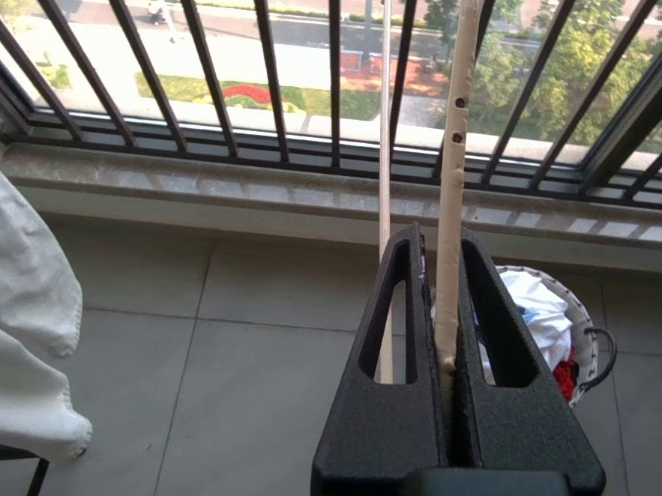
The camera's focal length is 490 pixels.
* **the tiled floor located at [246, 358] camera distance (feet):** 4.5
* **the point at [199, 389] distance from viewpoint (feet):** 4.4
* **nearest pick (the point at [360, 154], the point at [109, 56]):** point at [109, 56]
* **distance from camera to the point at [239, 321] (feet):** 4.6
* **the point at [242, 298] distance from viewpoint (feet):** 4.7
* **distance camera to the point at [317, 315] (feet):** 4.6
